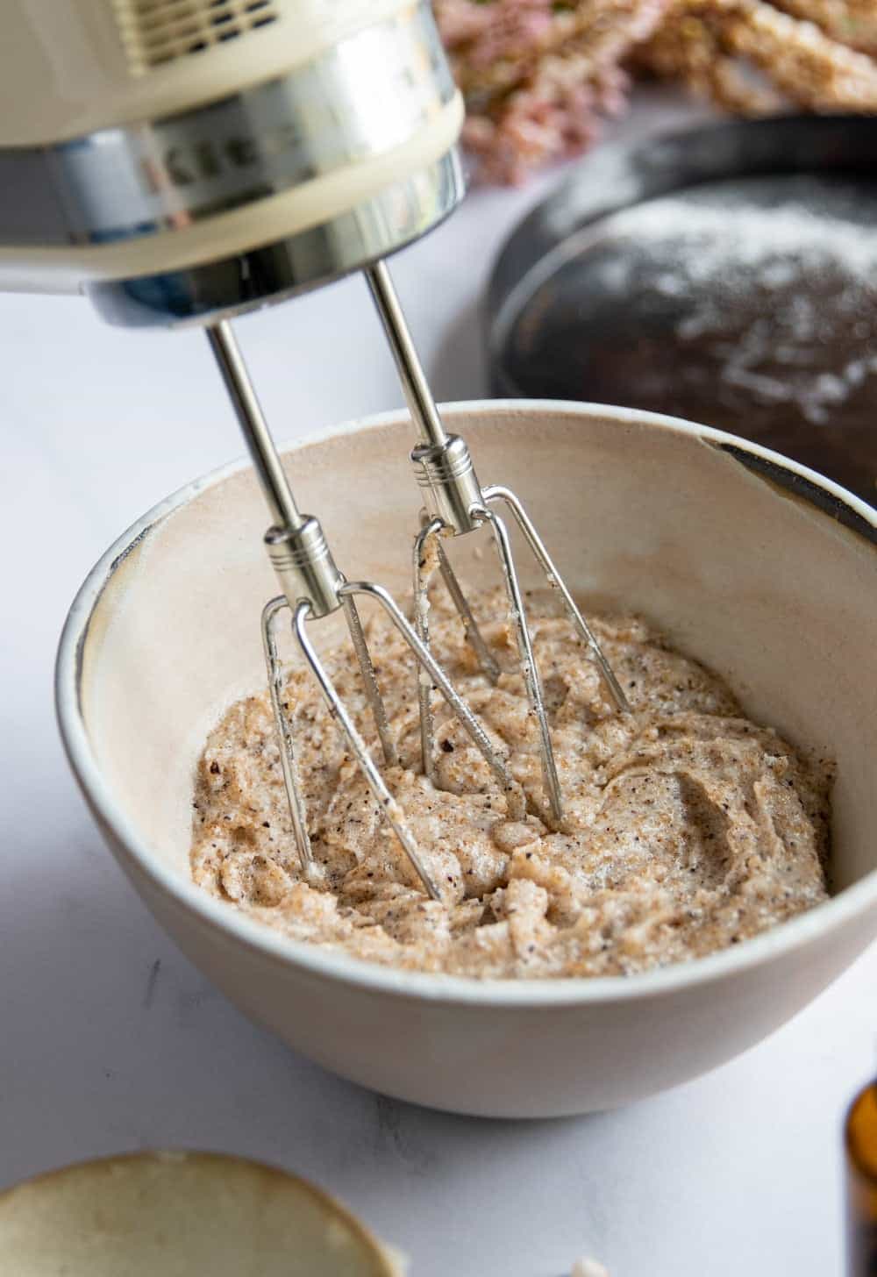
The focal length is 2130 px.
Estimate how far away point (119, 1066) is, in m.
0.60
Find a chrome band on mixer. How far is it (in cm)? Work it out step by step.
Pixel: (288, 255)
Edge pixels: (107, 319), (462, 192)
Apparent size = sqrt((462 - 107)^2 + (319 - 192)^2) = 377 px
Physical size: about 8.5 cm
Depth = focal length * physical size / apparent size = 2130 * 8.5 / 377 = 48.0 cm
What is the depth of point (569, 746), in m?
0.62
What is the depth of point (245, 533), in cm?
64.3
